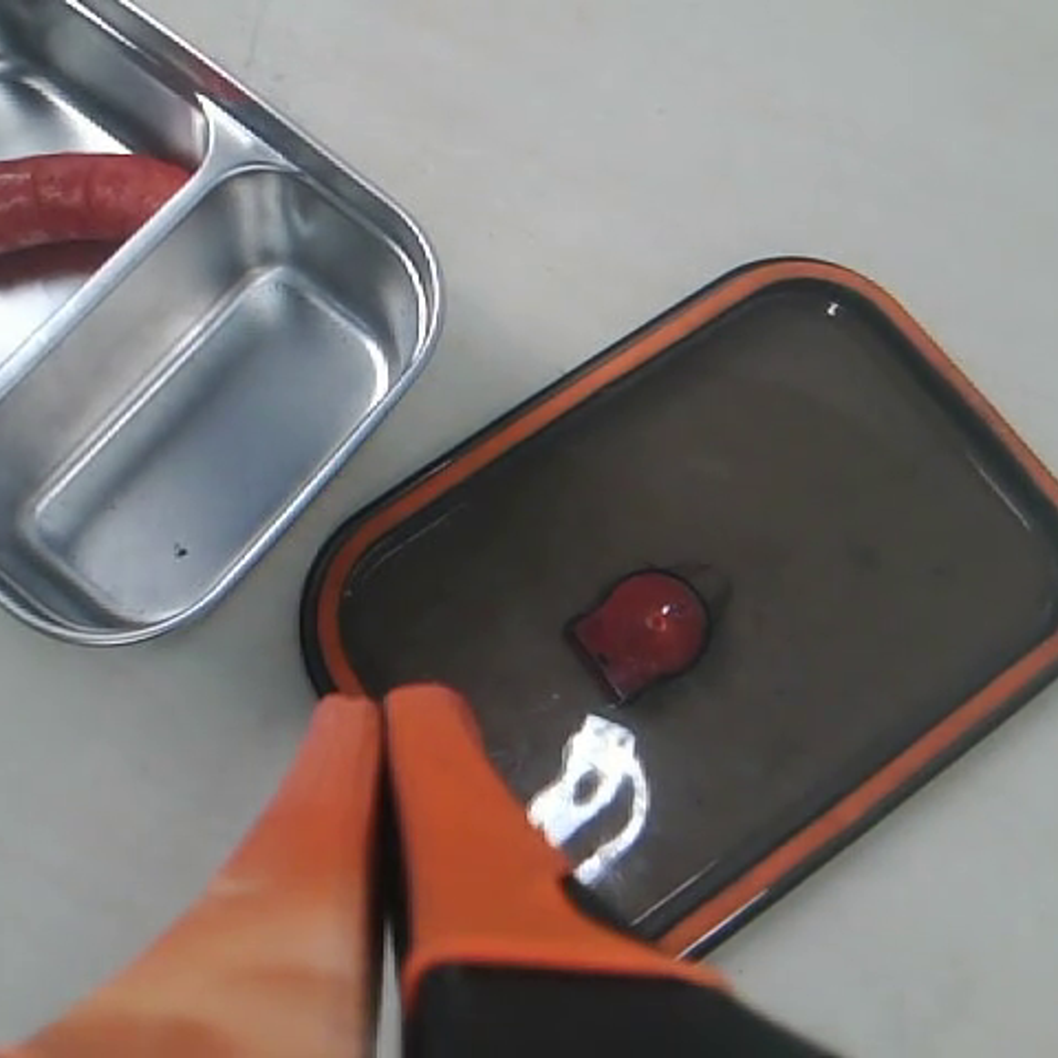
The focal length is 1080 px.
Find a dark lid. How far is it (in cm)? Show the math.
Position in the image: (847, 474)
Edge pixels: (536, 394), (876, 823)
Span in pixels = sqrt((876 - 536)^2 + (823 - 394)^2) = 547 px
True span ≈ 16.2 cm
Depth = focal length * true span / span in pixels = 1080 * 16.2 / 547 = 32.0 cm
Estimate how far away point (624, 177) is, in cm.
38.7
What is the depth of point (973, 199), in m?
0.385
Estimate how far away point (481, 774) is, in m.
0.095
